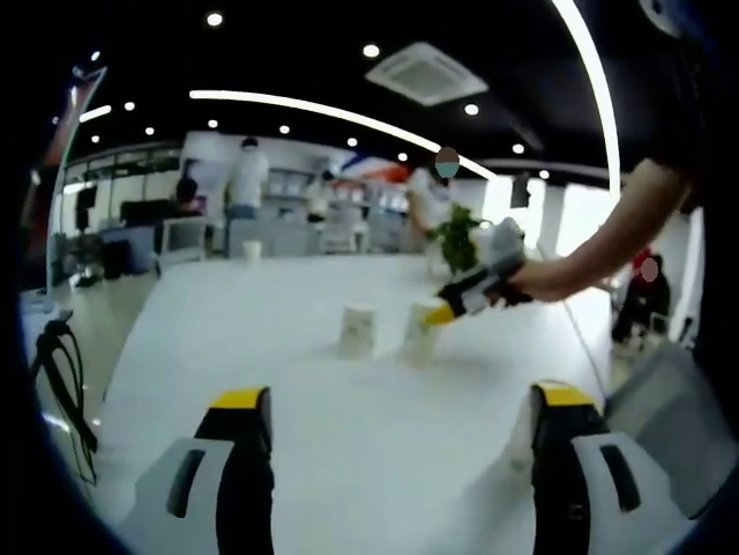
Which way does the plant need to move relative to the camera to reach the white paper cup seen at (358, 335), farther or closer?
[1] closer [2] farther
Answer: [1]
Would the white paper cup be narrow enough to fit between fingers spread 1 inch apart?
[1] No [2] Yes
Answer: [1]
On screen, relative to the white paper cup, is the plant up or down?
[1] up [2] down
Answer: [1]
